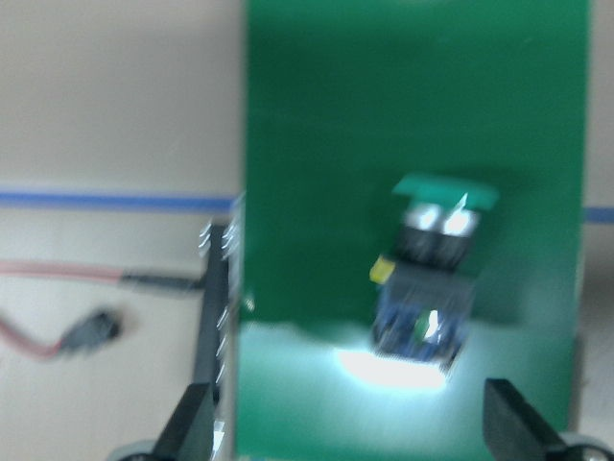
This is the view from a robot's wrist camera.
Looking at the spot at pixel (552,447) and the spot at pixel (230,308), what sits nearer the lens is the spot at pixel (552,447).
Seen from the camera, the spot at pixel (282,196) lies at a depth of 0.199 m.
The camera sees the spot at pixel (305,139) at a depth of 0.197 m.
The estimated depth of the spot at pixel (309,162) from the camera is 0.197 m.
